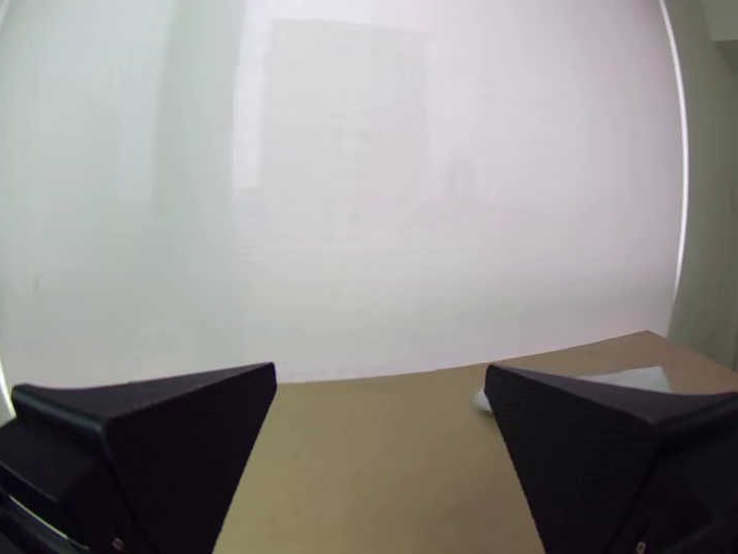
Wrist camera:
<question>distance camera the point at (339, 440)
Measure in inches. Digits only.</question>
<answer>16.5</answer>
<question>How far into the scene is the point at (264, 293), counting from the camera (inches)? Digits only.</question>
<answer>21.2</answer>
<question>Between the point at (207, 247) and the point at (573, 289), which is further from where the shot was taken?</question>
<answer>point at (573, 289)</answer>
